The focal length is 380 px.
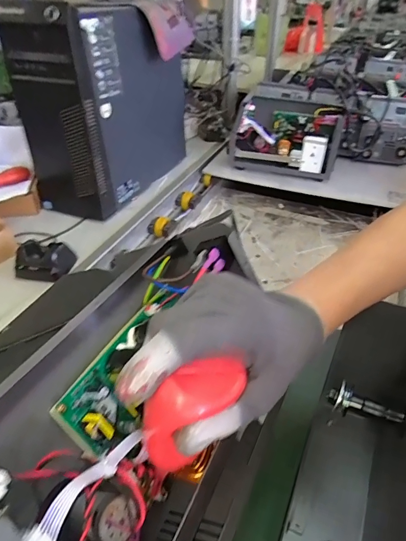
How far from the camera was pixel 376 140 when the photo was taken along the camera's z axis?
42.40 inches

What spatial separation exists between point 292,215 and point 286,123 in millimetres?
251

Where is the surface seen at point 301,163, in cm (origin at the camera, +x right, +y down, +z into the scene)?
(26.7, -29.1, 102.7)

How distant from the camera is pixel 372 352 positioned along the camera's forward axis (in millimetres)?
342

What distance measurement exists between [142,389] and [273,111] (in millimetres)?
1034

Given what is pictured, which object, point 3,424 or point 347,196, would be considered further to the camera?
point 347,196

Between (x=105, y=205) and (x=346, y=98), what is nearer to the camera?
(x=105, y=205)

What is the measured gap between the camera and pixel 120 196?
2.916 ft

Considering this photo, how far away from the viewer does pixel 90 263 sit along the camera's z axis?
0.707 m

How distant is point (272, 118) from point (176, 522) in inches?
40.61

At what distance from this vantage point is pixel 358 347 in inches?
13.60

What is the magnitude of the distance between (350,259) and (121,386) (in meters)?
0.199

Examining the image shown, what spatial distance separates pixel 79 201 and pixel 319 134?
625 mm

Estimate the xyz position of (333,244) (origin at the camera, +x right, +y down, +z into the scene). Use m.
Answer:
(0.321, -0.063, 0.915)

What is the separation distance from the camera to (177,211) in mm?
981

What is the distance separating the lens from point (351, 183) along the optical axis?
3.445ft

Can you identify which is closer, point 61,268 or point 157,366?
point 157,366

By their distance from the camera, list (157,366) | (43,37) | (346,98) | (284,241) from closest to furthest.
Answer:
(157,366), (43,37), (284,241), (346,98)

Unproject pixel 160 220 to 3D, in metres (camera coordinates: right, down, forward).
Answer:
(-0.098, -0.115, 0.880)

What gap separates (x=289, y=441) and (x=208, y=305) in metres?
0.223

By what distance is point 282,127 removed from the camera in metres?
1.047

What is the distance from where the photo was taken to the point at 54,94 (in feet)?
2.310

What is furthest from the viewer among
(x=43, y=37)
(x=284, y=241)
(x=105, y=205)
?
(x=284, y=241)
